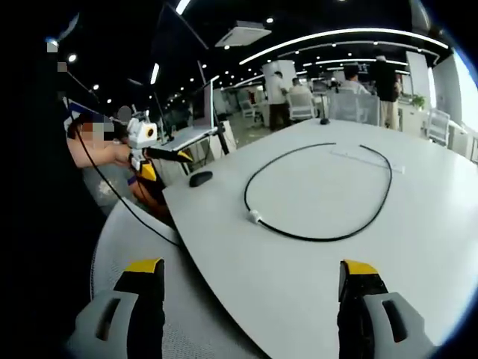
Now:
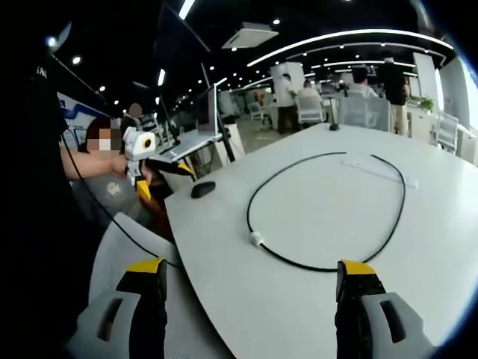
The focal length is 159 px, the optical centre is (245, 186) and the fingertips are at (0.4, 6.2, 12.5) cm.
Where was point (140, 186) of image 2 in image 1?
[145, 169]
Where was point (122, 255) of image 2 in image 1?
[125, 240]
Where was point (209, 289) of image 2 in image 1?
[211, 265]
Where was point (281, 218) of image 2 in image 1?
[277, 198]
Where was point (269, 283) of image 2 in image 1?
[268, 253]
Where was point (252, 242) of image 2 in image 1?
[250, 219]
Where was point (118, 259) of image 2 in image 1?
[121, 246]
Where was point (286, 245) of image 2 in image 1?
[282, 221]
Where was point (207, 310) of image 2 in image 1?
[208, 281]
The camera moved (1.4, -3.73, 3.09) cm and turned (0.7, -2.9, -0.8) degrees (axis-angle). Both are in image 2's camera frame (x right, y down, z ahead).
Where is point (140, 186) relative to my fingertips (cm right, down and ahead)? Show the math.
In image 1: (145, 169)
Lens distortion: too large to triangulate
Estimated depth ~ 26.0 cm
Right of the camera ~ -20.7 cm
Down from the camera ~ 0.1 cm
Offset = (right, down, depth) - fingertips = (-20.7, 0.1, 26.0) - (0.4, 6.2, 12.5) = (-21.1, -6.1, 13.5) cm
Is that point where the fingertips would close? no
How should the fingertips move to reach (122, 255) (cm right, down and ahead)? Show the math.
In image 1: (125, 240)
Lens distortion: too large to triangulate
Estimated depth ~ 21.3 cm
Right of the camera ~ -23.8 cm
Down from the camera ~ 13.3 cm
Offset = (right, down, depth) - fingertips = (-23.8, 13.3, 21.3) - (0.4, 6.2, 12.5) = (-24.2, 7.1, 8.8) cm
Is that point where the fingertips would close? no
